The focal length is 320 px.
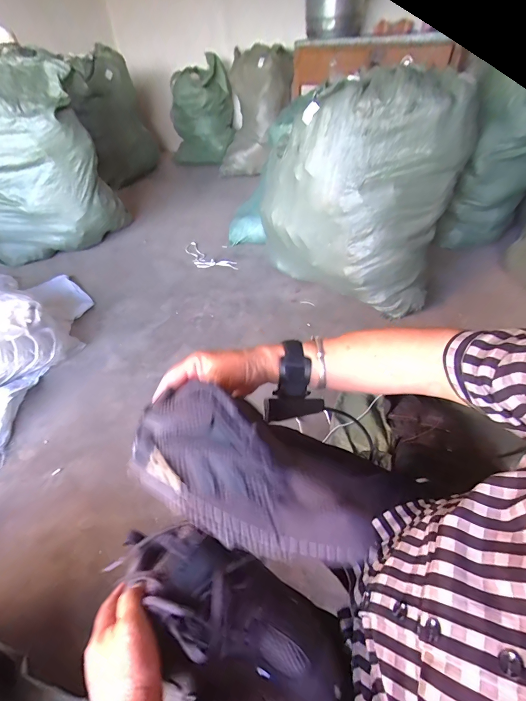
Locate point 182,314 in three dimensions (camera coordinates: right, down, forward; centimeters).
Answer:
(-36.2, -16.3, 146.4)

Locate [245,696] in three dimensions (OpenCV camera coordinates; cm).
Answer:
(-1.7, 31.8, 29.8)

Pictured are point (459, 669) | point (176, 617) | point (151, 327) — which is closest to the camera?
point (459, 669)

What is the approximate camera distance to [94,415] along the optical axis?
1.050 meters

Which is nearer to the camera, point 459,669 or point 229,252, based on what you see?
point 459,669

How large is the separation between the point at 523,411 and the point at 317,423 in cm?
76.9

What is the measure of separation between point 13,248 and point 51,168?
1.754ft

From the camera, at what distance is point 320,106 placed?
108.3 centimetres

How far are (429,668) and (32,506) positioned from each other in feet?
3.221

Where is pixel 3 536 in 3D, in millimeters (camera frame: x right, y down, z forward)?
(-631, 453, 789)

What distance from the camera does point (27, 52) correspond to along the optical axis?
1523mm

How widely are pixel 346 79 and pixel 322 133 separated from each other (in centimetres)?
24.0

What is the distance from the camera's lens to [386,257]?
1.309m

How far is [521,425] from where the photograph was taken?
0.285 m

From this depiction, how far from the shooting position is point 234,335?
1.340 m

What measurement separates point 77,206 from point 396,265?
1.649m

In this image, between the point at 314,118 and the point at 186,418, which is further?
the point at 314,118

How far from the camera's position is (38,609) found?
666mm

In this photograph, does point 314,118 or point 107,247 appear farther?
point 107,247

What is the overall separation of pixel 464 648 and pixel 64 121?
2.123m

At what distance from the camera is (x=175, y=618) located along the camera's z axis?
295 millimetres

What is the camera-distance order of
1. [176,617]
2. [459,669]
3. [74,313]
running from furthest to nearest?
[74,313], [176,617], [459,669]

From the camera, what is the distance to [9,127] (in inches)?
58.53
